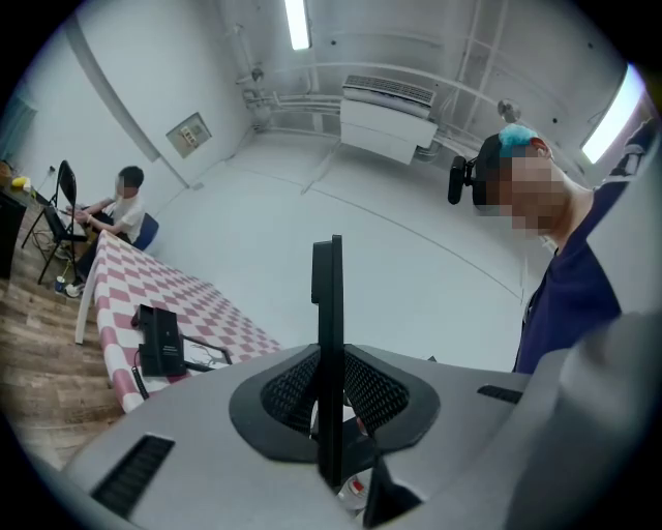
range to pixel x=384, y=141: 1.3 metres
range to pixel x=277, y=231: 1.4 metres
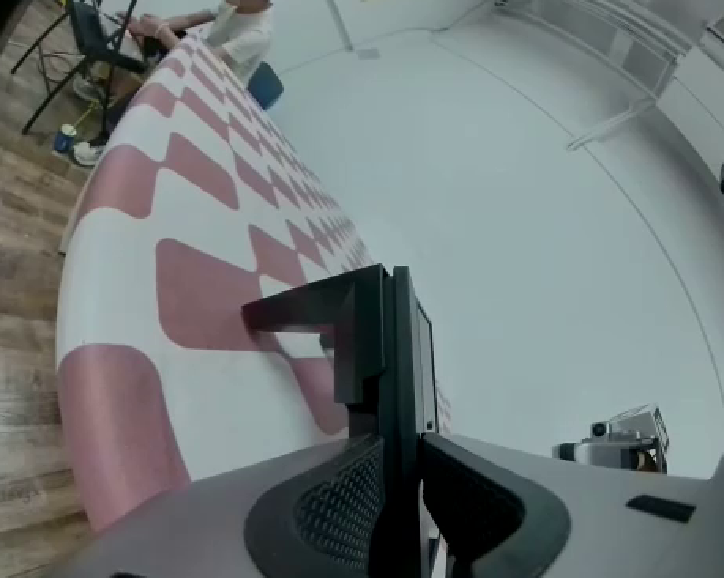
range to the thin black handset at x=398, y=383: 0.1 metres
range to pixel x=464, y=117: 1.2 metres
